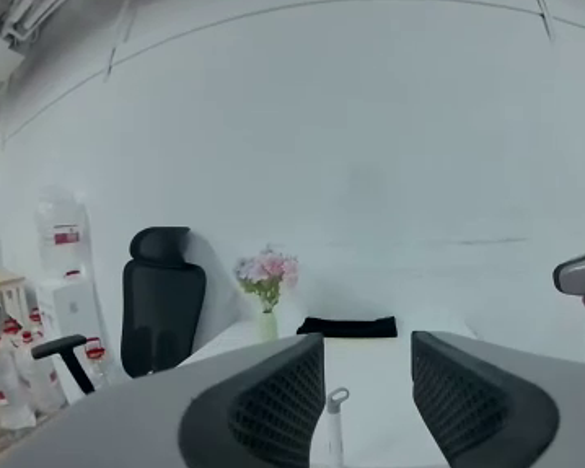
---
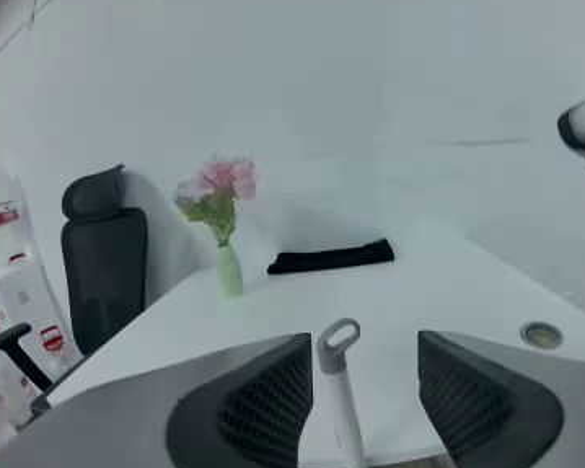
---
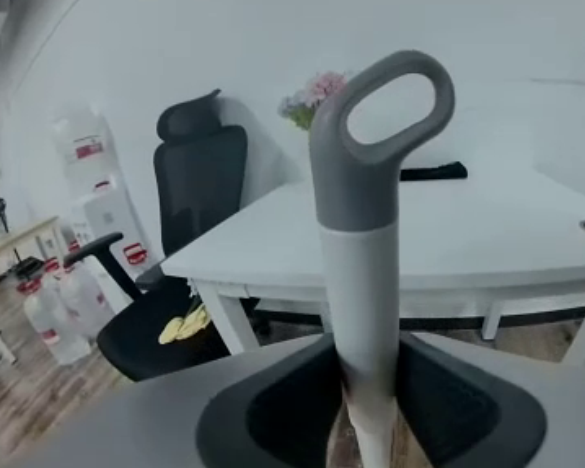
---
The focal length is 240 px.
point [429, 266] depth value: 0.296 metres.
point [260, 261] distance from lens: 0.431 metres.
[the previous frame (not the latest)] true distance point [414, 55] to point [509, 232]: 0.686 metres.
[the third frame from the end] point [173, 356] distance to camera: 0.996 metres.
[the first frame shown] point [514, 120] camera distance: 0.642 metres.
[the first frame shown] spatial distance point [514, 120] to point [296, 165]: 0.911 metres.
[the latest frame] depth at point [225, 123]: 0.995 metres.
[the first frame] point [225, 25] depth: 1.048 metres.
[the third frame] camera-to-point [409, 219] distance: 0.451 metres.
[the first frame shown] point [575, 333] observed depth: 0.585 metres.
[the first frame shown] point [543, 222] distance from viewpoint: 0.633 metres.
